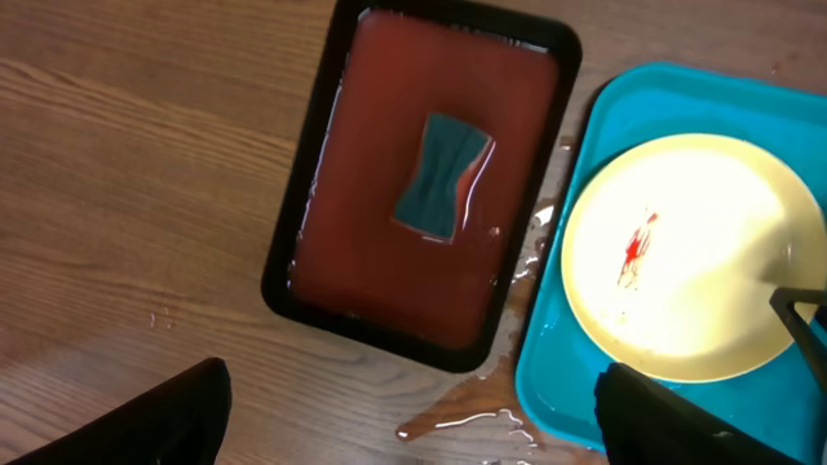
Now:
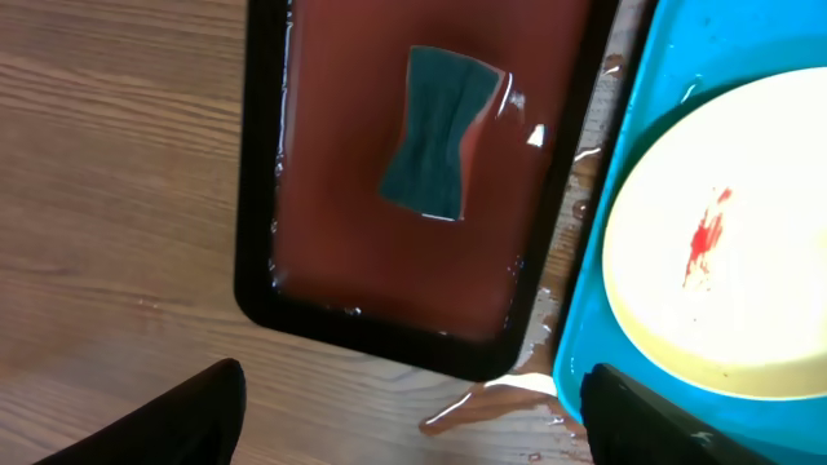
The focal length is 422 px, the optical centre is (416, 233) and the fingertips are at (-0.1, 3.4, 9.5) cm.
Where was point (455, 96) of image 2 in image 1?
[456, 149]
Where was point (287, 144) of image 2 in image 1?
[320, 173]
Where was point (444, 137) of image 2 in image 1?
[446, 178]
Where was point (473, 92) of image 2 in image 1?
[469, 148]
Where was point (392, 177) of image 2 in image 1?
[404, 204]
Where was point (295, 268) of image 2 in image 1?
[309, 273]
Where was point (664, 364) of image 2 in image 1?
[611, 352]
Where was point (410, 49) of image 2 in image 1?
[428, 114]
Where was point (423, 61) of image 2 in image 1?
[437, 123]
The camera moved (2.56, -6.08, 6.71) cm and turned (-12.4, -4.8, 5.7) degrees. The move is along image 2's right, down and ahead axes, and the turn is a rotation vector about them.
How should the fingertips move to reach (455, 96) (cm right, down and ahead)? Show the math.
In image 1: (456, 149)
Lens distortion: small
Corrected for the turn = (456, 149) rotated by (12.4, 4.8, -5.7) degrees = (482, 41)
Shift in y = 41 - 96 = -55 px
Pixels from centre = 41 - 233 = -192 px
Depth = (focal length * move down - pixels from centre * move ahead) / shift = (422 * (-6.08) - (-192) * 6.71) / (-55) = (-2565.76 - (-1288.32)) / (-55) = -1277.44 / (-55) = 23.2 cm
Right of the camera = (x - centre x) * depth / focal length = (455 - 416) * 23.2 / 422 = 2.1 cm
Down from the camera = (y - centre y) * depth / focal length = (96 - 233) * 23.2 / 422 = -7.5 cm
Offset = (right, down, depth) - fingertips = (2.1, -7.5, 23.2) - (-0.1, 3.4, 9.5) = (2.2, -10.9, 13.7) cm
If I closed now, would that point be between the fingertips? no
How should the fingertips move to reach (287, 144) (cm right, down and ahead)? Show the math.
In image 1: (320, 173)
Lens distortion: small
Corrected for the turn = (320, 173) rotated by (12.4, 4.8, -5.7) degrees = (342, 86)
Shift in y = 86 - 144 = -58 px
Pixels from centre = 86 - 233 = -147 px
Depth = (focal length * move down - pixels from centre * move ahead) / shift = (422 * (-6.08) - (-147) * 6.71) / (-58) = (-2565.76 - (-986.37)) / (-58) = -1579.39 / (-58) = 27.2 cm
Right of the camera = (x - centre x) * depth / focal length = (287 - 416) * 27.2 / 422 = -8.3 cm
Down from the camera = (y - centre y) * depth / focal length = (144 - 233) * 27.2 / 422 = -5.7 cm
Offset = (right, down, depth) - fingertips = (-8.3, -5.7, 27.2) - (-0.1, 3.4, 9.5) = (-8.2, -9.1, 17.7) cm
If I closed now, would that point be between the fingertips? no
